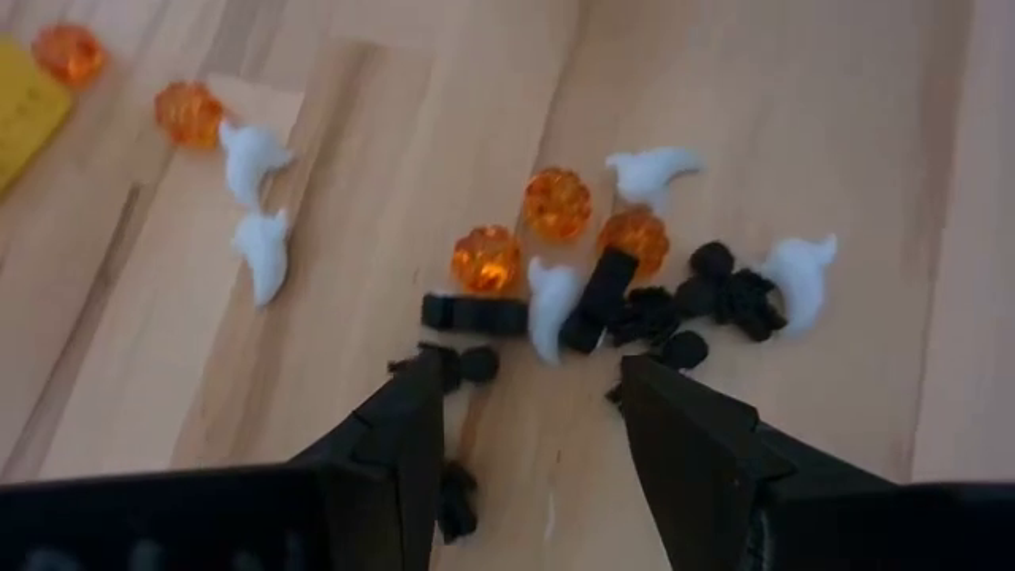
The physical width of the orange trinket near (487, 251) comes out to 0.8 inches.
